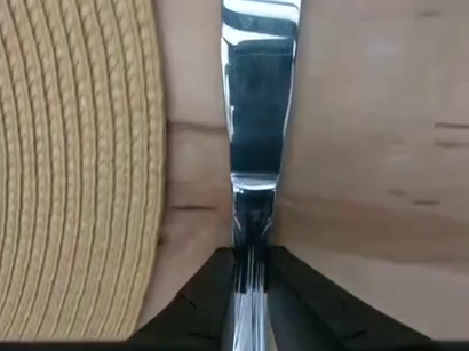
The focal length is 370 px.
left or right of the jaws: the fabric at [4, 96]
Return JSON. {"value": "left"}
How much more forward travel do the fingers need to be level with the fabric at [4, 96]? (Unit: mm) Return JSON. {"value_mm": 9}
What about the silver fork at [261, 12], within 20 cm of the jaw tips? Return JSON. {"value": true}
